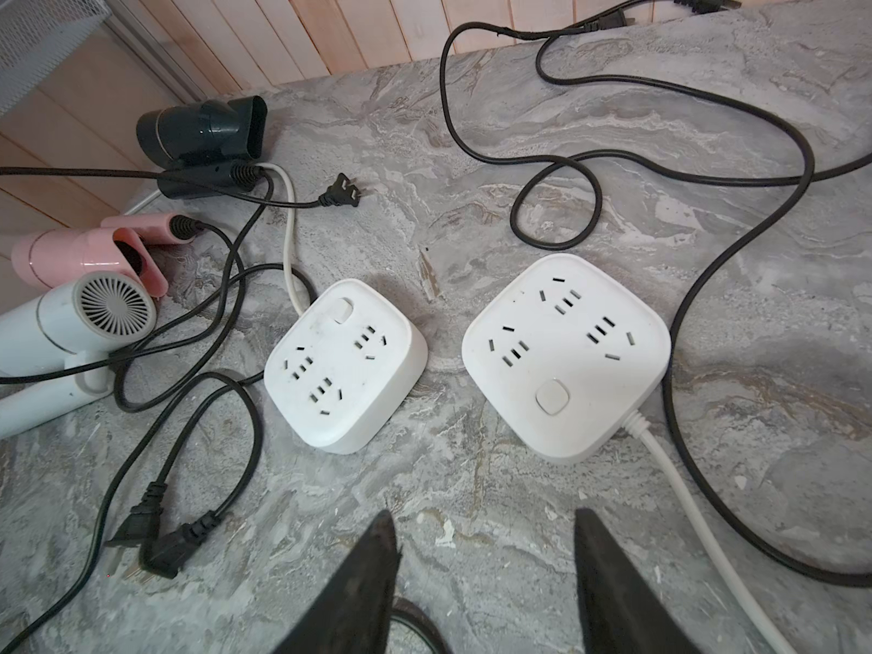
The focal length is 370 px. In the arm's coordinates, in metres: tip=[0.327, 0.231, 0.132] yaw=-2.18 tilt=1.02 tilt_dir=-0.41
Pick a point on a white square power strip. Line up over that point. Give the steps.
White square power strip: at (564, 348)
Where the gripper would land: (556, 540)
Gap right in the picture ~ 0.017 m
Gap up in the picture ~ 0.087 m
Picture right, in the arm's axes = (cos(yaw), sin(yaw)) = (cos(-2.18), sin(-2.18)) = (-0.572, -0.820)
Picture up, in the arm's axes = (-sin(yaw), cos(yaw)) = (0.820, -0.572)
Move = gap right * picture right + gap up * picture up = 0.017 * (-0.572, -0.820) + 0.087 * (0.820, -0.572) = (0.062, -0.064) m
Target = tip + move = (0.327, 0.231) + (0.062, -0.064) = (0.389, 0.167) m
Length of the move = sqrt(0.062**2 + (-0.064)**2) = 0.089 m
Lined up before moving (within 0.02 m)? 0.089 >= 0.02, so no
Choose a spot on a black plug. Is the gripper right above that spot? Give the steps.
Black plug: at (165, 552)
Where the gripper would land: (556, 540)
Gap right in the picture ~ -0.246 m
Gap up in the picture ~ -0.009 m
Picture right, in the arm's axes = (cos(yaw), sin(yaw)) = (cos(-2.18), sin(-2.18)) = (-0.572, -0.820)
Picture up, in the arm's axes = (-sin(yaw), cos(yaw)) = (0.820, -0.572)
Move = gap right * picture right + gap up * picture up = -0.246 * (-0.572, -0.820) + (-0.009) * (0.820, -0.572) = (0.133, 0.207) m
Target = tip + move = (0.327, 0.231) + (0.133, 0.207) = (0.460, 0.438) m
Length of the move = sqrt(0.133**2 + 0.207**2) = 0.246 m
Lined up (within 0.02 m)? 0.246 >= 0.02, so no
